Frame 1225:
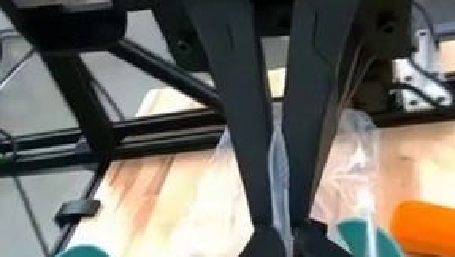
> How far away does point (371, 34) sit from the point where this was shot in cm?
14.6
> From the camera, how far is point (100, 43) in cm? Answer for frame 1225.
17.8
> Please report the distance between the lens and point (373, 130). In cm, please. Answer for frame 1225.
55.9
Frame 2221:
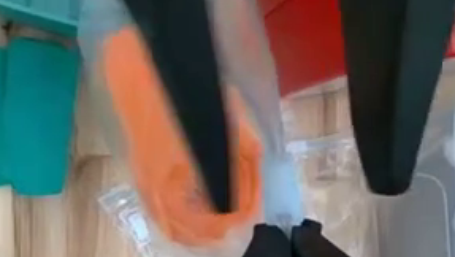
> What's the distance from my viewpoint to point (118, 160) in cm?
38.4
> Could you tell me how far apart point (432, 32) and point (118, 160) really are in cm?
31.5
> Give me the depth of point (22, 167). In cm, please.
34.5
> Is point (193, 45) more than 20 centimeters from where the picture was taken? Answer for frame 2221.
No.
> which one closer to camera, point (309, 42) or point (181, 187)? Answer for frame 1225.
point (309, 42)
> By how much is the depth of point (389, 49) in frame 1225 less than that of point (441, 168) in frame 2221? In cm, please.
19.2
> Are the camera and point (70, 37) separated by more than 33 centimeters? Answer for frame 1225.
No.
